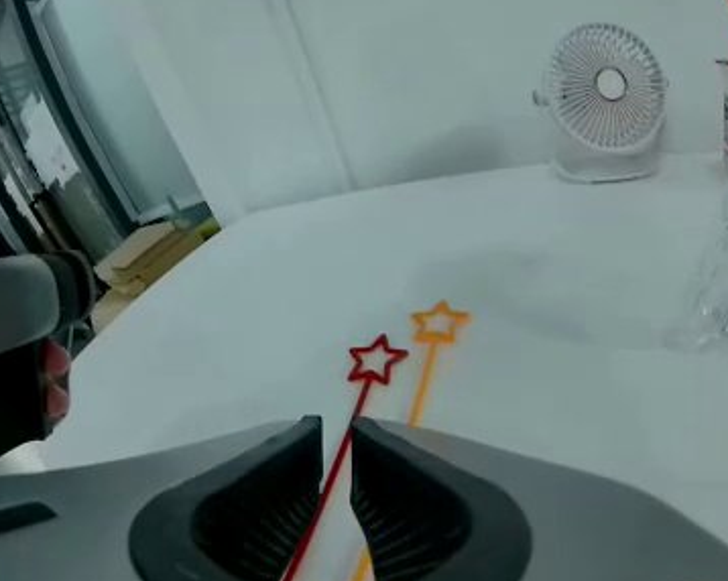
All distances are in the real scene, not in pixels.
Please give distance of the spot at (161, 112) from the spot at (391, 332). Approximately 723 mm.
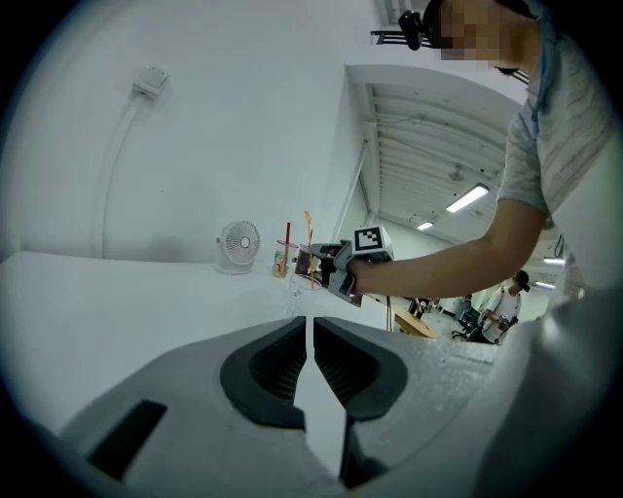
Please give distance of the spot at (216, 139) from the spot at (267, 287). Approximately 551 mm.
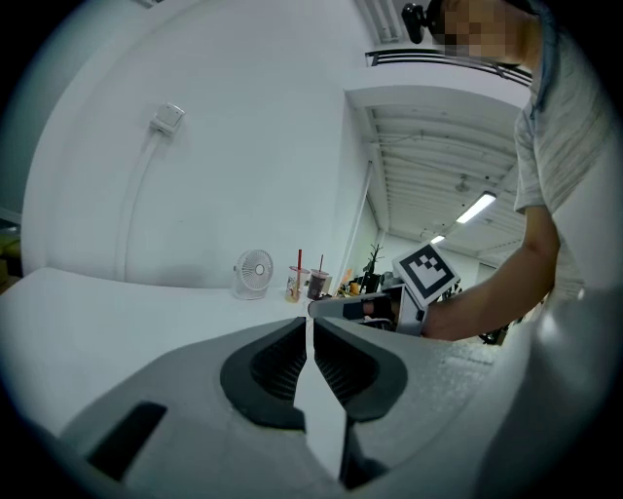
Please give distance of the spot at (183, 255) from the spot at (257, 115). Approximately 641 mm.
